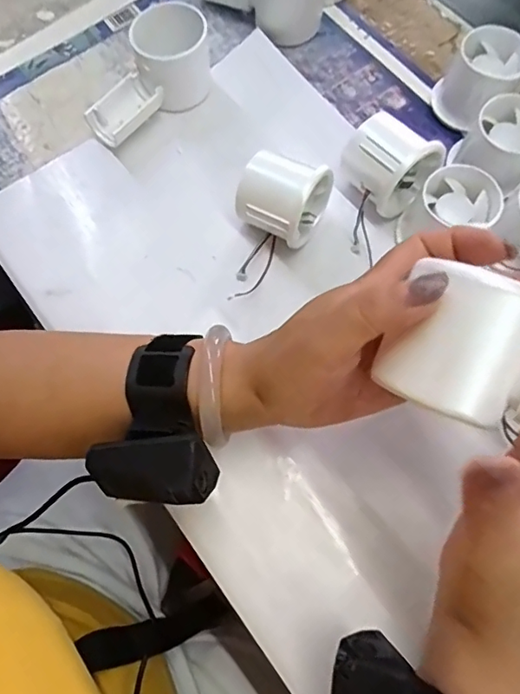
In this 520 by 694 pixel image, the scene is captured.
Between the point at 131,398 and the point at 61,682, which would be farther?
the point at 131,398

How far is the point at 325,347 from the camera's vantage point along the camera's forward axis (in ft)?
0.752

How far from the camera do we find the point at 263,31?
0.453m

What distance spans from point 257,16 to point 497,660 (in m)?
0.488

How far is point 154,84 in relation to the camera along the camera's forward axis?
409mm

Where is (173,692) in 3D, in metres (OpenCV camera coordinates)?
(-0.068, 0.269, 0.391)

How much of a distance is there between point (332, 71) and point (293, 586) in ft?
1.334

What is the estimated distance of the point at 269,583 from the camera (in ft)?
1.034

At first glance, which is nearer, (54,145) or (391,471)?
(391,471)

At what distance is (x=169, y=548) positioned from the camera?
1.733ft

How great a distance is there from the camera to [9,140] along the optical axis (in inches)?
16.40

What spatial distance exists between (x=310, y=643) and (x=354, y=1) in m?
0.521

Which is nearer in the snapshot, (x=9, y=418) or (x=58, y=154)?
(x=9, y=418)

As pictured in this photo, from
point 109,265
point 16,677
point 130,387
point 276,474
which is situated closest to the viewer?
point 16,677

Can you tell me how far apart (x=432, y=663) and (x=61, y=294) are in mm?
321

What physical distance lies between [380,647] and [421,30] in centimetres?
48.0

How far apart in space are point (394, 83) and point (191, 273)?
0.800 ft

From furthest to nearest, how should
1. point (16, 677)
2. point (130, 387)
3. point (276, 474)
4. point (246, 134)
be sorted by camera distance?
point (246, 134) → point (276, 474) → point (130, 387) → point (16, 677)

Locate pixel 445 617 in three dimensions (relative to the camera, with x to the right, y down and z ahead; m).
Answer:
(0.087, 0.129, 0.252)

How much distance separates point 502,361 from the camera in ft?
0.707

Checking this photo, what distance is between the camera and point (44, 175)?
408 mm

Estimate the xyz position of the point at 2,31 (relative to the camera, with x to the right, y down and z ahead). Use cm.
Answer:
(-23.5, -28.6, 45.6)

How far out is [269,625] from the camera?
305 millimetres
